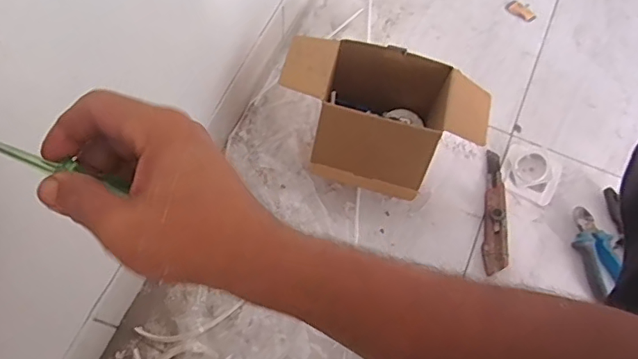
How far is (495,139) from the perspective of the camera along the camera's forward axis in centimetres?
77.8

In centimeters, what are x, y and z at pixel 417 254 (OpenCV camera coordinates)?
(13.1, 10.1, 68.2)

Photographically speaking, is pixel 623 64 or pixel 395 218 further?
pixel 623 64

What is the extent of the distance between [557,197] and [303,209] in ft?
1.202

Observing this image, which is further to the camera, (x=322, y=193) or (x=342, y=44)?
(x=322, y=193)

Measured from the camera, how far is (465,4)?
0.877m

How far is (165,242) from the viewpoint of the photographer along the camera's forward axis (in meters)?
0.221

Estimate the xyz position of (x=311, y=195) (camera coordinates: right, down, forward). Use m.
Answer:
(-0.012, 0.023, 0.713)

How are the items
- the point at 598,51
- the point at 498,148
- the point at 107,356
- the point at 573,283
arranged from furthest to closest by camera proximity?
the point at 598,51
the point at 498,148
the point at 573,283
the point at 107,356

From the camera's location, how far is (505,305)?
0.260 m

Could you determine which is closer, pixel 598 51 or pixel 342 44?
pixel 342 44

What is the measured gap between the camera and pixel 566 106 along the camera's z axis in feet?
2.656

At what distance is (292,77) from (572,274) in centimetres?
45.7

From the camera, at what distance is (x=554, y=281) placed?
2.254 ft

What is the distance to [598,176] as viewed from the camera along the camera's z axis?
764 mm

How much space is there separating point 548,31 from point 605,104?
0.149 metres

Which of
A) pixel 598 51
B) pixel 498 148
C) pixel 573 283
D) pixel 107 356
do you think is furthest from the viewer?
pixel 598 51

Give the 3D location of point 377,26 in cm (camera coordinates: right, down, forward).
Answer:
(9.6, -25.4, 84.2)

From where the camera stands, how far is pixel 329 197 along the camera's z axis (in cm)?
71.3

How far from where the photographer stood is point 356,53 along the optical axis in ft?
2.130

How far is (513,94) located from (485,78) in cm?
5.0

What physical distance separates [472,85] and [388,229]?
0.217m

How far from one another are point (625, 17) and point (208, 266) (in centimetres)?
92.1
